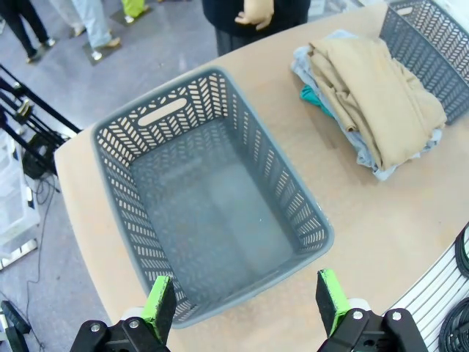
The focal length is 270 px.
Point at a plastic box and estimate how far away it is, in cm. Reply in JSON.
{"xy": [215, 213], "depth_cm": 42.6}
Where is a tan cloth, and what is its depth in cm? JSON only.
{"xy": [378, 100], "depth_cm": 36.2}
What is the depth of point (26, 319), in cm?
112.2
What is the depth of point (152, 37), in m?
1.77
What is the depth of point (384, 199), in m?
0.42
